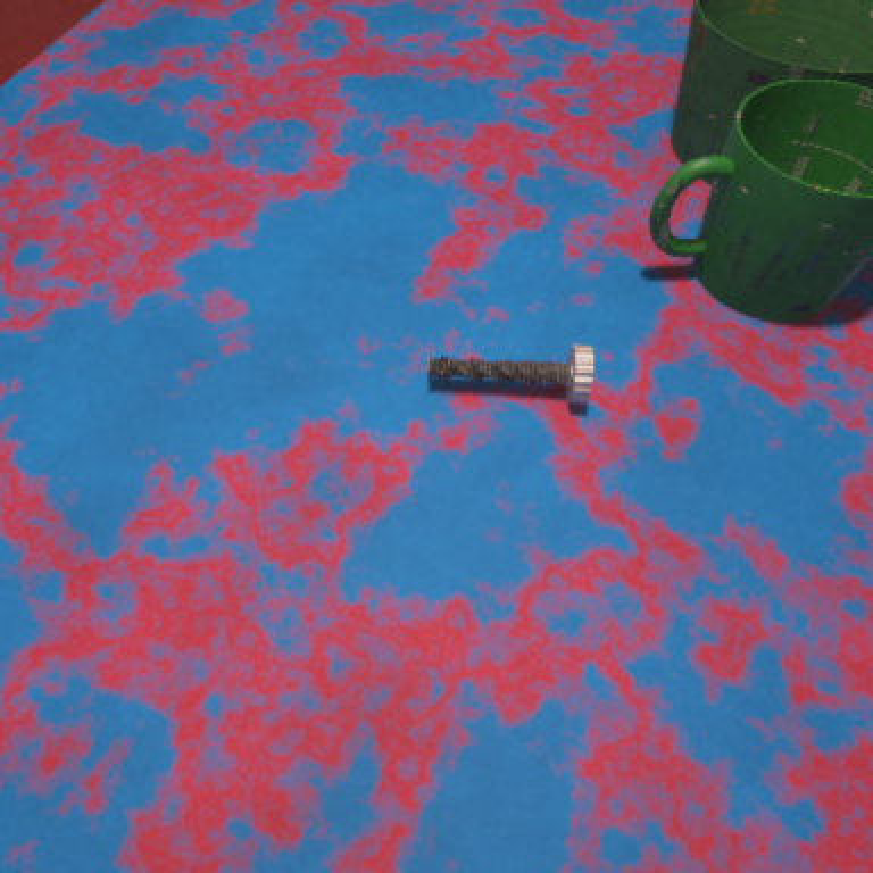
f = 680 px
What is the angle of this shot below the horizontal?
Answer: 57°
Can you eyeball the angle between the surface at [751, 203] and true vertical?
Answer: 3°
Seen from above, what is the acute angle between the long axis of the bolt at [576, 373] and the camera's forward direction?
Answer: 88°
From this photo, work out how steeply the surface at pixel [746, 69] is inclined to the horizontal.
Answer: 82°
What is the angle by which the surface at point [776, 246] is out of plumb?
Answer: 4°
